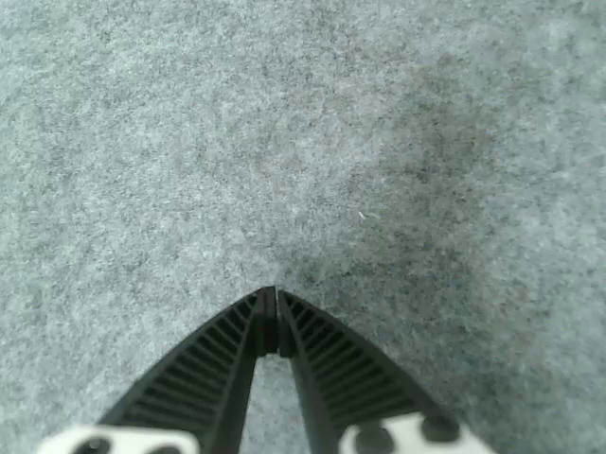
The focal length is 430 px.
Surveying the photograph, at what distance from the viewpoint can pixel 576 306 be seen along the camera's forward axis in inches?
5.58

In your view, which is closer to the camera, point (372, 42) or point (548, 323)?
point (548, 323)

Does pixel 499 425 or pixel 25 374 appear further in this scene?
pixel 25 374

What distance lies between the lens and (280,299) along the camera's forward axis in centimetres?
12.6

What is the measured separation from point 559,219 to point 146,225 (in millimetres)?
156

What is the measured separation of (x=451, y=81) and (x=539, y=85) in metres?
0.032

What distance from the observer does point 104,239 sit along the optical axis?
0.176 metres

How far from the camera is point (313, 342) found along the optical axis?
10.6 cm

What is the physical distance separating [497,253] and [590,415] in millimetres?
57

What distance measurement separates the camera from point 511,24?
0.173 m

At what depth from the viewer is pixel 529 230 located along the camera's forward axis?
151 mm

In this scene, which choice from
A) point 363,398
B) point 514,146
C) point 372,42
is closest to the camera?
point 363,398

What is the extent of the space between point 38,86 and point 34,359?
4.98 inches

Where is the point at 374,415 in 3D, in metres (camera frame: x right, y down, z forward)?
(0.014, 0.036, 0.081)

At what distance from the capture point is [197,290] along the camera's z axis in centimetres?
16.4

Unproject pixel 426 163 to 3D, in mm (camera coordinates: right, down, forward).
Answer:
(48, -25, 163)

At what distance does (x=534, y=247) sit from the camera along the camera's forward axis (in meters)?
0.149

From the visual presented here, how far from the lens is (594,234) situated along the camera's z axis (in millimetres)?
147

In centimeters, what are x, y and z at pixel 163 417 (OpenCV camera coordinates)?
(-2.6, 3.6, 8.1)

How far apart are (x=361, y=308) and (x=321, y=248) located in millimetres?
27

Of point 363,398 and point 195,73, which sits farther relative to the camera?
point 195,73

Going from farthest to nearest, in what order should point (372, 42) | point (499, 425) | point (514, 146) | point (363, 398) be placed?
1. point (372, 42)
2. point (514, 146)
3. point (499, 425)
4. point (363, 398)

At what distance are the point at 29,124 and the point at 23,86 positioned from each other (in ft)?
0.074
